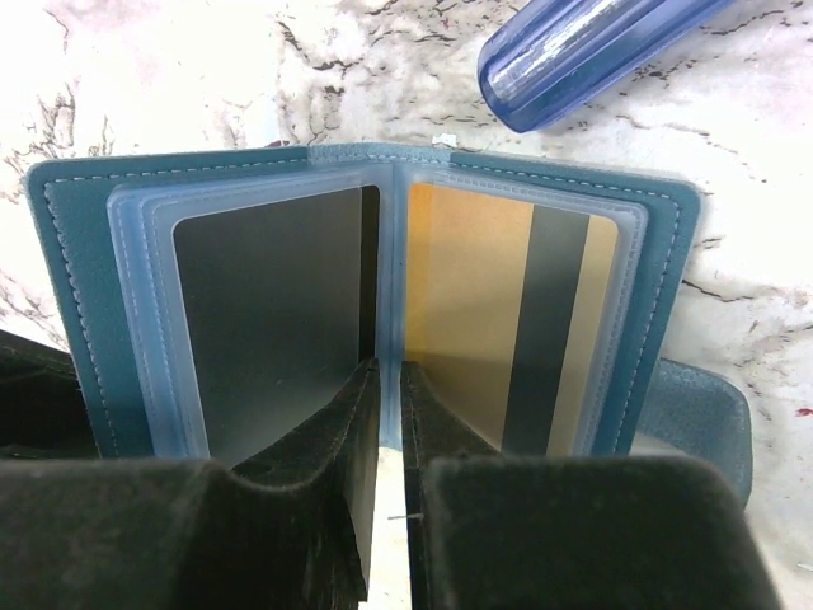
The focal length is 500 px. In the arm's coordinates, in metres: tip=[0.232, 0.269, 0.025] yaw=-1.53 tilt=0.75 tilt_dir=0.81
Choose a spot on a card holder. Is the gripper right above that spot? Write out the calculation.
Card holder: at (114, 216)
Spot straight below the gripper: (397, 369)
Gap right in the image ≈ -0.015 m
Gap up in the image ≈ 0.055 m
Image right, in the arm's axes = (cos(yaw), sin(yaw)) = (cos(-1.53), sin(-1.53)) = (0.041, -0.999)
Image up, in the arm's axes = (-sin(yaw), cos(yaw)) = (0.999, 0.041)
Move = gap right × image right + gap up × image up = -0.015 × (0.041, -0.999) + 0.055 × (0.999, 0.041) = (0.054, 0.017) m
Goal = tip + move = (0.232, 0.269) + (0.054, 0.017) = (0.286, 0.286) m
Distance to move = √(0.054² + 0.017²) = 0.057 m
Lined up (within 0.02 m)? 0.057 ≥ 0.02, so no
